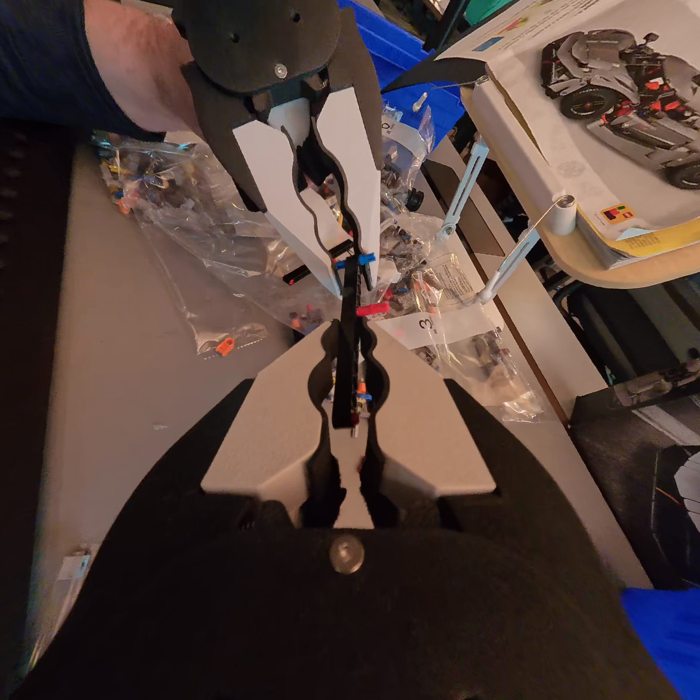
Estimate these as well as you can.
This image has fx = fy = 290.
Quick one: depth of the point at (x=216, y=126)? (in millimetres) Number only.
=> 146
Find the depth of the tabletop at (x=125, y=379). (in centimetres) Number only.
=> 20.7
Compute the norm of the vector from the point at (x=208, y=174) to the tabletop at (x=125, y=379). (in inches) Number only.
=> 9.2
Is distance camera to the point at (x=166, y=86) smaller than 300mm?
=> yes
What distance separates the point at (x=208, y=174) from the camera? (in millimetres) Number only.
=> 314
